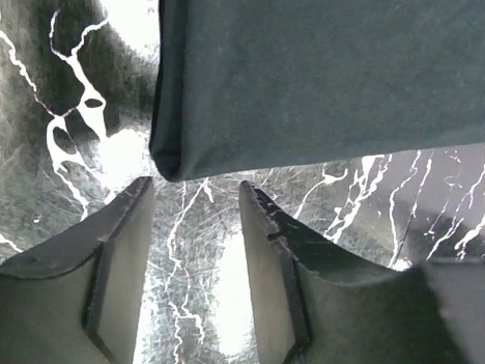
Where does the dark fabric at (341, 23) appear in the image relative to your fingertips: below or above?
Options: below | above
above
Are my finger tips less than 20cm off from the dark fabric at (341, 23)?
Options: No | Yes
Yes
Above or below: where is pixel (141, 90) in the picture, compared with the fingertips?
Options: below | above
above
